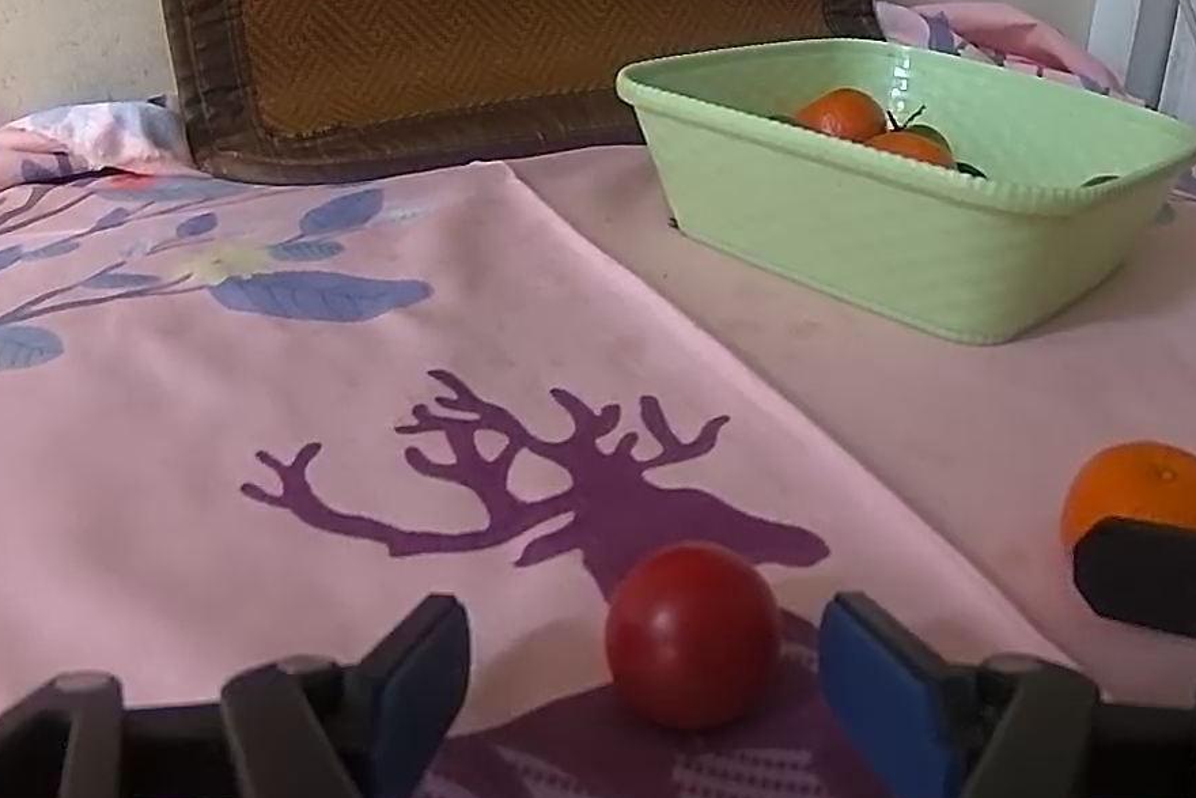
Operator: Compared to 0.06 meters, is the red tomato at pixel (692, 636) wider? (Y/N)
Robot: N.
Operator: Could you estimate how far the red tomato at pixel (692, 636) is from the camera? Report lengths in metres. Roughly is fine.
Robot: Roughly 0.15 meters.
